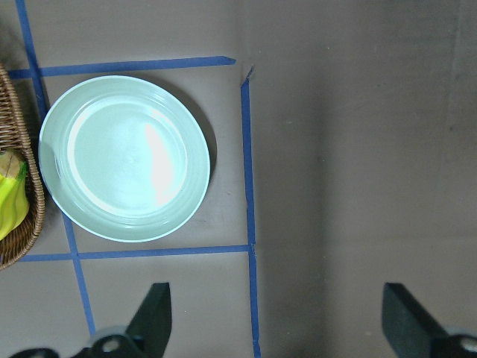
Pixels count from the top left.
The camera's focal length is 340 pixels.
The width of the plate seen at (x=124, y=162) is 0.20 m.
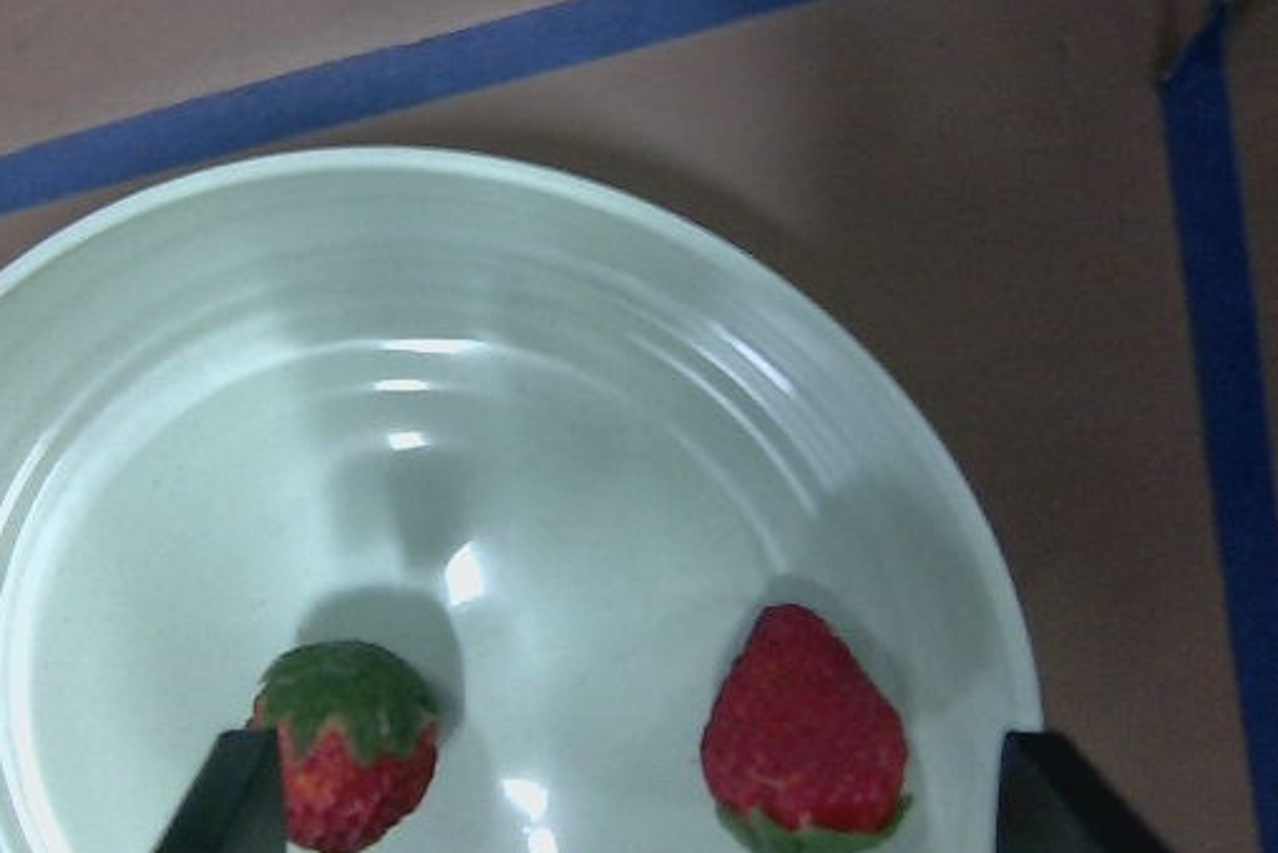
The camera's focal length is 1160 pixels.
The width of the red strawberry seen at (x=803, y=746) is 0.03 m.
